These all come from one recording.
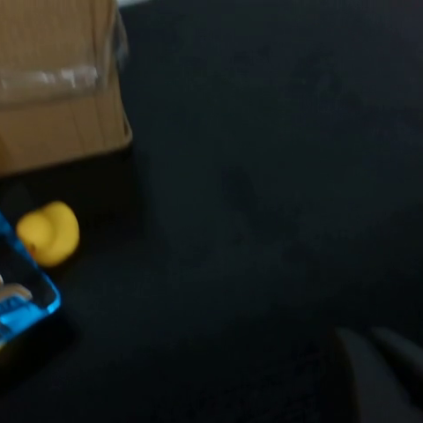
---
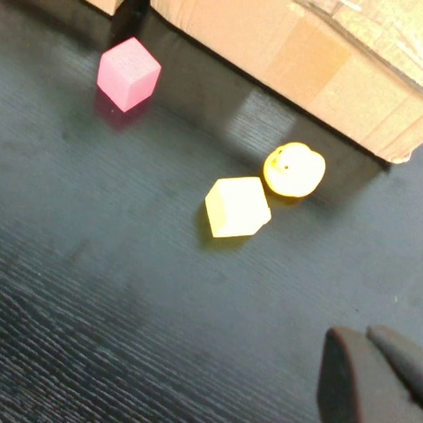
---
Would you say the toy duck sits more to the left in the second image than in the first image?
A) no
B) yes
A

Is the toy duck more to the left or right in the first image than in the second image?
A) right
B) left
B

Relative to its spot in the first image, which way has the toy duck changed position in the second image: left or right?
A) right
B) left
A

